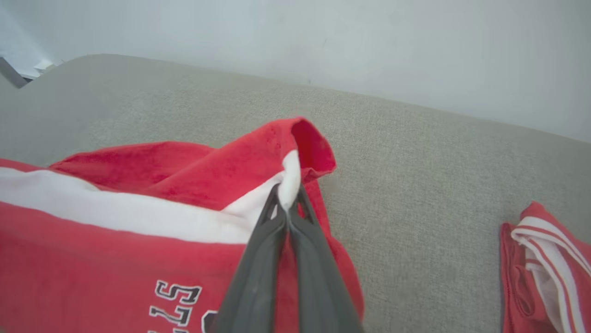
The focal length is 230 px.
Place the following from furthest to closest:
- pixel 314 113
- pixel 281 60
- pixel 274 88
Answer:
1. pixel 281 60
2. pixel 274 88
3. pixel 314 113

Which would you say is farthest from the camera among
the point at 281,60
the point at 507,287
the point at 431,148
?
the point at 281,60

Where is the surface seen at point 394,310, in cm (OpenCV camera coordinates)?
(7.5, 9.6, 16.6)

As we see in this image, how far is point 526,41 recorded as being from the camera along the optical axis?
0.34 metres

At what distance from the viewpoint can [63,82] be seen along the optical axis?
37.9cm

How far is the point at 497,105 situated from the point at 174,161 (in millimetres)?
573

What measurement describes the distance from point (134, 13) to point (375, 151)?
0.69 m

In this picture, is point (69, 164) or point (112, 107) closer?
point (69, 164)

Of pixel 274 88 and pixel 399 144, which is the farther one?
pixel 274 88

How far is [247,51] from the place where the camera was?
1.720 ft

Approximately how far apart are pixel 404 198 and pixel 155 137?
292 mm

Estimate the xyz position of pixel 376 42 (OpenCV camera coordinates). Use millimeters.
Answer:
(154, -268, 423)

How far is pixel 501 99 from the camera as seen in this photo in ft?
1.37

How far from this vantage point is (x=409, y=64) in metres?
0.43

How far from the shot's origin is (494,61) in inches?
14.84

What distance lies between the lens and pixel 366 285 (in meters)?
0.18

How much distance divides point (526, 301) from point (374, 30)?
448 mm

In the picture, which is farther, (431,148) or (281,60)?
(281,60)

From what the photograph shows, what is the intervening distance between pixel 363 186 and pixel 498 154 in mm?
179

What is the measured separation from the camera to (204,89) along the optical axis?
1.127ft

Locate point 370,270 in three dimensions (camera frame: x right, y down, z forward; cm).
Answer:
(6.2, 7.1, 18.2)

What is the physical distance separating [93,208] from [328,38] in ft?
1.54

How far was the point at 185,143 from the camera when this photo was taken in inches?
9.04
